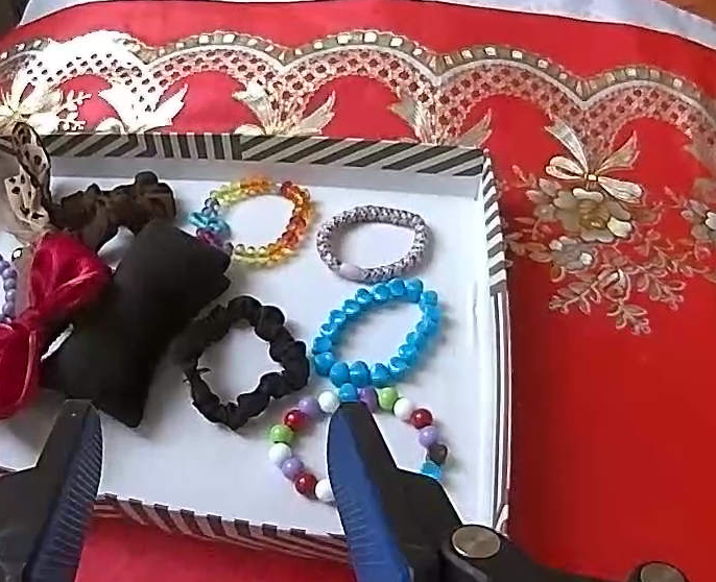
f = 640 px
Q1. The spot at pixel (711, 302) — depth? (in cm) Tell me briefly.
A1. The spot at pixel (711, 302) lies at roughly 33.5 cm from the camera.

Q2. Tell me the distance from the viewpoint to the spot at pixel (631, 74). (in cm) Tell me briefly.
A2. The estimated depth of the spot at pixel (631, 74) from the camera is 42.7 cm.

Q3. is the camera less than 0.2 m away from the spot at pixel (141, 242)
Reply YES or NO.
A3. NO.

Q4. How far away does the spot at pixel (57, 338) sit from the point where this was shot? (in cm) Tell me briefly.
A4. In camera coordinates, the spot at pixel (57, 338) has a depth of 28.4 cm.

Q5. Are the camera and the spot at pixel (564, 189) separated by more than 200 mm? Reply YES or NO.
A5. YES.

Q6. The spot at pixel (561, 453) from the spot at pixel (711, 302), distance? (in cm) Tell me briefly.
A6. Between the spot at pixel (561, 453) and the spot at pixel (711, 302), the distance is 14.1 cm.

